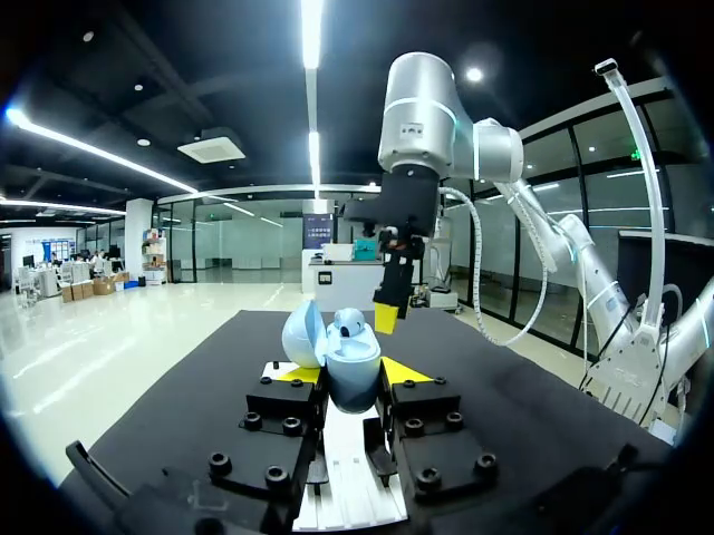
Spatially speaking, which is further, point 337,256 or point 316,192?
point 316,192

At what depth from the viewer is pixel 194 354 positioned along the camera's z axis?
0.364m

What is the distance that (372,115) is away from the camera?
2.596 metres

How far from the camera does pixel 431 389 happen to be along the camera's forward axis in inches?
3.06

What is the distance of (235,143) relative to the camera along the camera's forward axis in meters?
2.772

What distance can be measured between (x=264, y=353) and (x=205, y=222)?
5.480 meters

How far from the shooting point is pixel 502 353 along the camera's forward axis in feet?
1.306

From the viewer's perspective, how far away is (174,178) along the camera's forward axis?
3494mm

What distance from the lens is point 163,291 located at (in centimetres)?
346.2

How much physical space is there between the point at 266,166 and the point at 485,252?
4.209m

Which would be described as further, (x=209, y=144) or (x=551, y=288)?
(x=209, y=144)

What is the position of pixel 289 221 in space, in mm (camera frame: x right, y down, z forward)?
(-1507, -1067, 4773)

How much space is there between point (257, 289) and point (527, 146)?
4819 millimetres

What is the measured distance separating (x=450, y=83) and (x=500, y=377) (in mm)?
464

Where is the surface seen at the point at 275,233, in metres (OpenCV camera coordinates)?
(-1.814, -0.805, 4.731)

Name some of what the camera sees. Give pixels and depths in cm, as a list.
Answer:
- light blue earbud case (355,370): 9.5 cm

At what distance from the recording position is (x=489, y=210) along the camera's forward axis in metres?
2.929

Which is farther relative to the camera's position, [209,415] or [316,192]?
[316,192]
